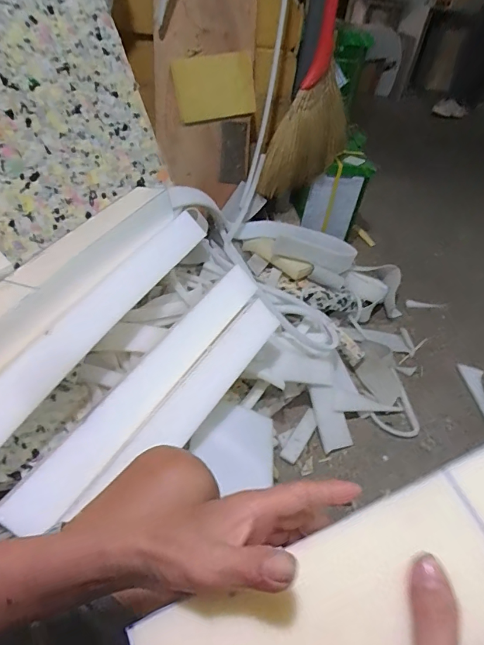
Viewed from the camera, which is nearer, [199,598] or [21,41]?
[199,598]

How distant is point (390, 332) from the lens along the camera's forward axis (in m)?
1.320

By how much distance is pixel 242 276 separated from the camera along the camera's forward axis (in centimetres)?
89.0

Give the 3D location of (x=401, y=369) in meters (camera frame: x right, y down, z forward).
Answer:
(0.439, 0.130, 1.196)

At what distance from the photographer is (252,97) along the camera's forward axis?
1179 mm

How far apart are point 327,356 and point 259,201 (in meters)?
0.523

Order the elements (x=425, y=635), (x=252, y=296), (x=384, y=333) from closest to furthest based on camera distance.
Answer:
(x=425, y=635)
(x=252, y=296)
(x=384, y=333)

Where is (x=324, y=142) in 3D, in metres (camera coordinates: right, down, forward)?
(0.252, -0.550, 1.322)

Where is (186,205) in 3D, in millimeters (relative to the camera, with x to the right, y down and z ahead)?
(-129, -273, 1015)

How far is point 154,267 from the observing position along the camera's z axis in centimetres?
81.6

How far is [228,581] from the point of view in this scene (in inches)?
9.83

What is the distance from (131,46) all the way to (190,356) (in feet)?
2.968

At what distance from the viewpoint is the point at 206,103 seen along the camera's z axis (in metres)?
1.133

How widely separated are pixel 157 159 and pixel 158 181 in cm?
4.8

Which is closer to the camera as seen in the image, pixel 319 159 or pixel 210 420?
pixel 210 420

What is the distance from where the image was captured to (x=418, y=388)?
1.147 meters

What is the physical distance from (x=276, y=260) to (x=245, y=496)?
38.98 inches

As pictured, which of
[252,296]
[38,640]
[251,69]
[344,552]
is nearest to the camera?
[344,552]

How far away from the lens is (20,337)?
643 millimetres

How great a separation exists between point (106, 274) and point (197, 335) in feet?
0.626

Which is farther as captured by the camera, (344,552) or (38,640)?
(38,640)

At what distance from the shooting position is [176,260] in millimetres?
864

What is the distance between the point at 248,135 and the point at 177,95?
20.9cm
